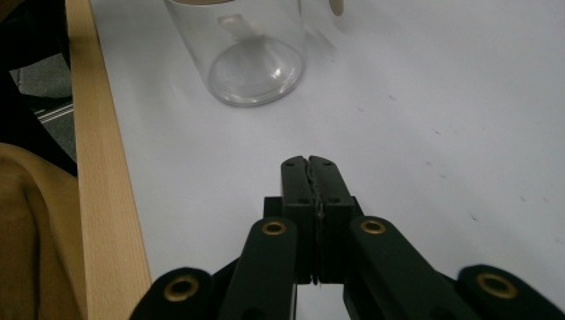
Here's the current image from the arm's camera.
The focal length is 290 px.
Q: Which sits in front relative to the camera, the spot at pixel (553,111) or the spot at pixel (443,232)?
A: The spot at pixel (443,232)
Q: Depth to the spot at pixel (503,158), please.
A: About 16 cm
Q: Check which of the spot at pixel (560,211) and the spot at pixel (261,94) is farther from the camera.
A: The spot at pixel (261,94)
Q: How much is the distance from the spot at pixel (143,56) to the spot at pixel (443,232)?
A: About 26 cm
Q: Do you think the spot at pixel (143,56) or the spot at pixel (135,207) is closer to the camera?
A: The spot at pixel (135,207)
